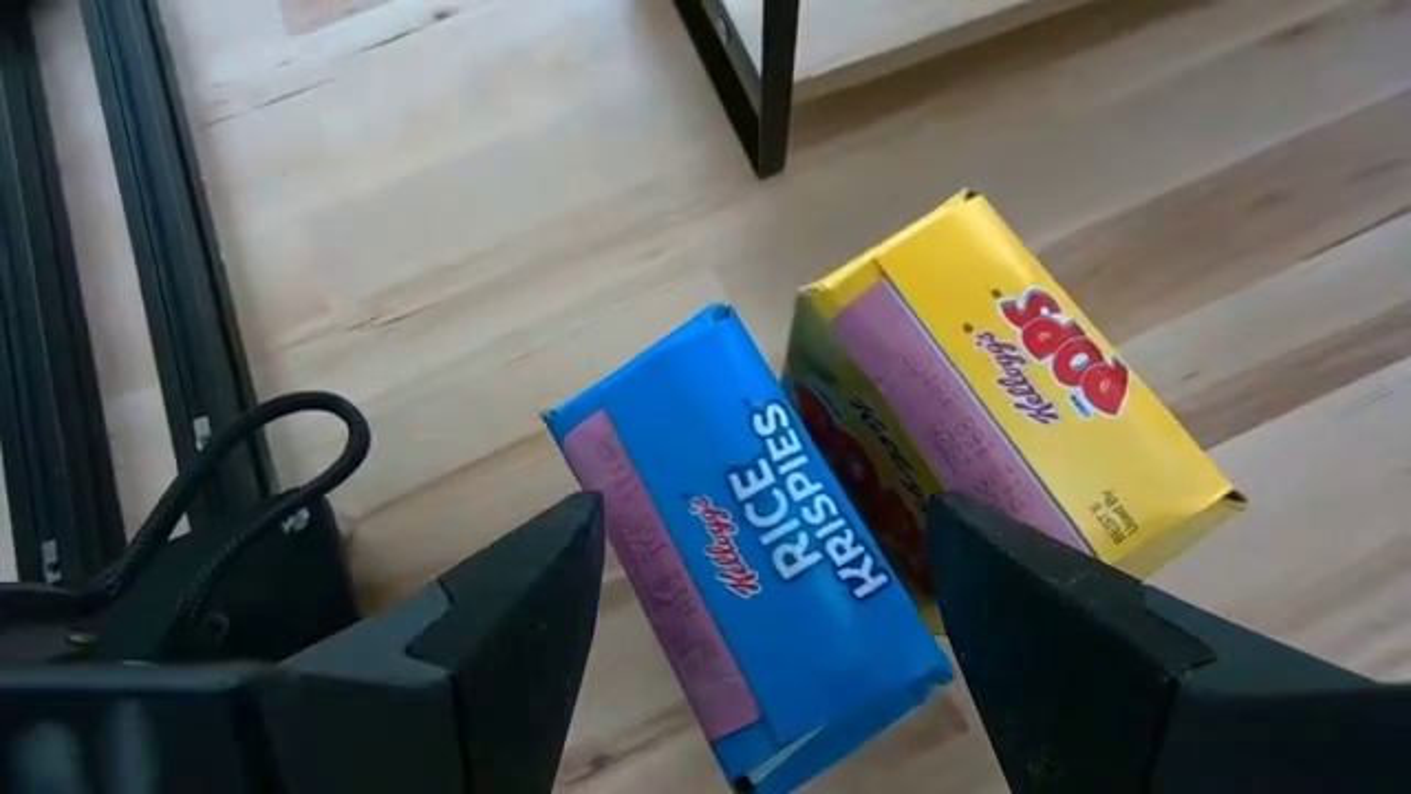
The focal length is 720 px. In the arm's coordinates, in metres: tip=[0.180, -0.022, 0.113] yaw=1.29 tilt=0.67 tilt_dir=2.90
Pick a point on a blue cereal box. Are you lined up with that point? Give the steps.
Blue cereal box: at (748, 550)
Where the gripper would land if it went straight down: (772, 537)
Gap right in the image ≈ -0.004 m
Gap up in the image ≈ -0.001 m
Image right, in the arm's axes = (cos(yaw), sin(yaw)) = (cos(1.29), sin(1.29)) = (0.277, 0.961)
Image up, in the arm's axes = (-sin(yaw), cos(yaw)) = (-0.961, 0.277)
Move = gap right * image right + gap up * image up = -0.004 * (0.277, 0.961) + (-0.001) * (-0.961, 0.277) = (0.000, -0.004) m
Goal = tip + move = (0.180, -0.022) + (0.000, -0.004) = (0.180, -0.026) m
Distance to move = sqrt(0.000^2 + (-0.004)^2) = 0.004 m
Lined up (within 0.02 m)? 0.004 < 0.02, so yes
